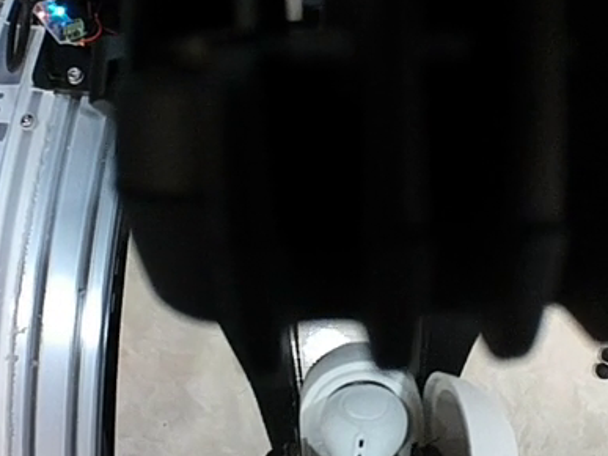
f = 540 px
depth of pixel (85, 398) relative to pixel (327, 360), how much more
(Unit: metres) -> About 0.213 m
does pixel (2, 445) sit further than 0.6 m away from the lens
(yes/no) -> No
Is the camera more than 0.2 m away from pixel (201, 376)? (yes/no) -> Yes
What distance is pixel (87, 158) from the camera at? (Unit: metres) -> About 0.347 m
Check whether the distance from the camera to pixel (65, 348) exceeds 0.18 m. (yes/no) -> Yes
Q: distance between pixel (85, 398) and pixel (201, 376)? (Unit: metres) -> About 0.079 m
